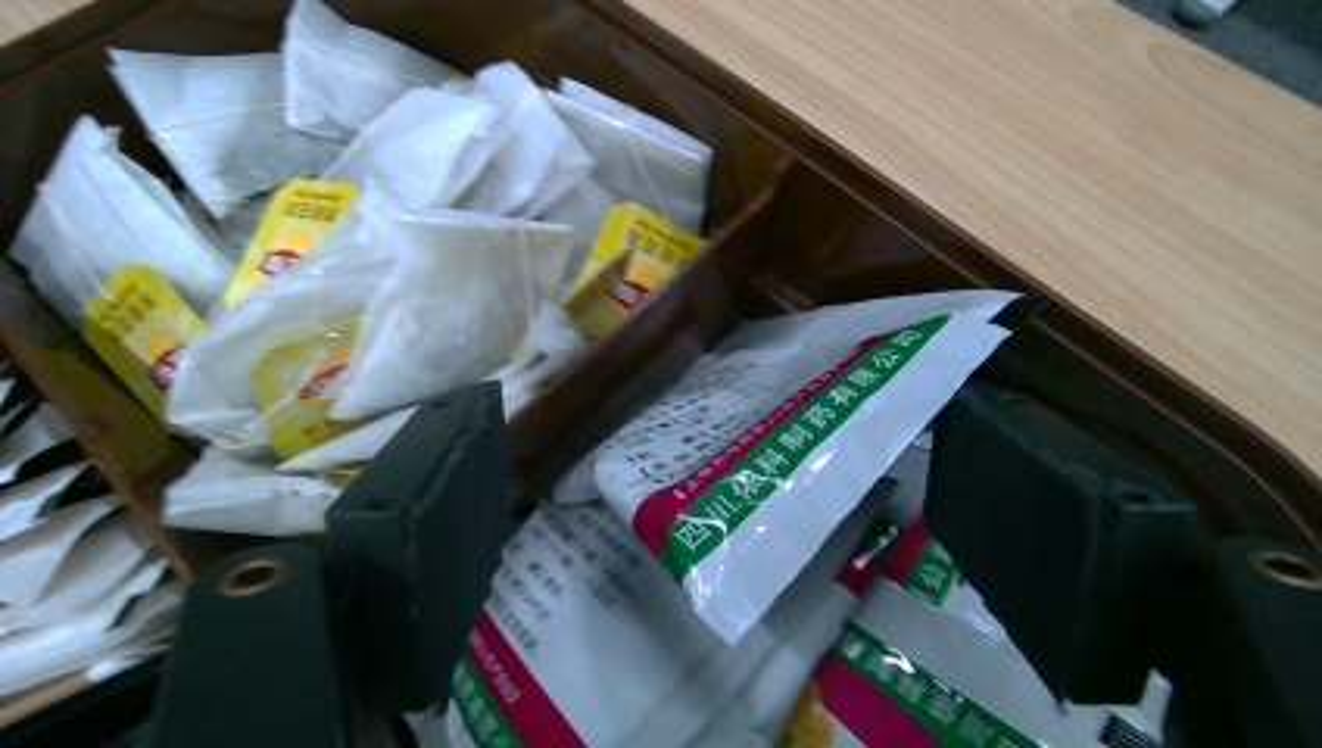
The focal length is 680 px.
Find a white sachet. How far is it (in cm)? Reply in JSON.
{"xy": [207, 101], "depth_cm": 14.8}
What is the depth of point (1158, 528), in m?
0.06
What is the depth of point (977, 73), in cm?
22.3
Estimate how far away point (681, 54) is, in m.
0.14
